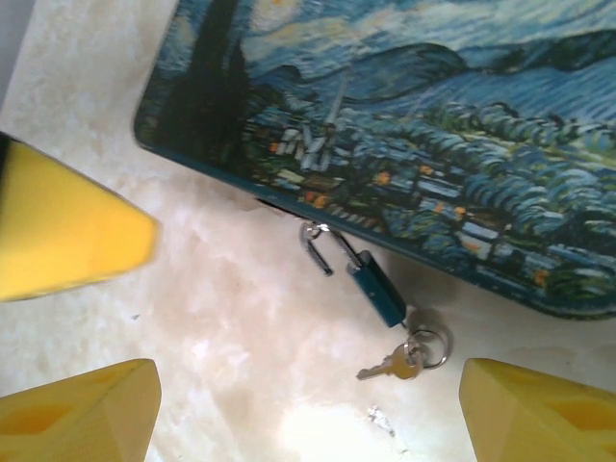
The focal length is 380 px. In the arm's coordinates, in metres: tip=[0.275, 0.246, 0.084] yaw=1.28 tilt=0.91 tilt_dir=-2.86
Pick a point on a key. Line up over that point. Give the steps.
Key: at (405, 363)
Spot straight below the gripper: (410, 364)
Error right in the image ≈ -0.002 m
Error up in the image ≈ 0.000 m
Image right, in the arm's axes = (cos(yaw), sin(yaw)) = (cos(1.28), sin(1.28)) = (0.287, 0.958)
Image up, in the arm's axes = (-sin(yaw), cos(yaw)) = (-0.958, 0.287)
Move = error right × image right + error up × image up = -0.002 × (0.287, 0.958) + 0.000 × (-0.958, 0.287) = (-0.001, -0.002) m
Target = tip + move = (0.275, 0.246) + (-0.001, -0.002) = (0.274, 0.244) m
Distance to move = √((-0.001)² + (-0.002)²) = 0.002 m
Lined up already (within 0.02 m)? 0.002 < 0.02, so yes
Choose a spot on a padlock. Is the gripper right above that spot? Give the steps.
Padlock: at (364, 269)
Spot straight below the gripper: (410, 364)
Error right in the image ≈ -0.007 m
Error up in the image ≈ 0.034 m
Image right, in the arm's axes = (cos(yaw), sin(yaw)) = (cos(1.28), sin(1.28)) = (0.287, 0.958)
Image up, in the arm's axes = (-sin(yaw), cos(yaw)) = (-0.958, 0.287)
Move = error right × image right + error up × image up = -0.007 × (0.287, 0.958) + 0.034 × (-0.958, 0.287) = (-0.035, 0.003) m
Target = tip + move = (0.275, 0.246) + (-0.035, 0.003) = (0.240, 0.249) m
Distance to move = √((-0.035)² + 0.003²) = 0.035 m
Lined up (within 0.02 m)? 0.035 ≥ 0.02, so no
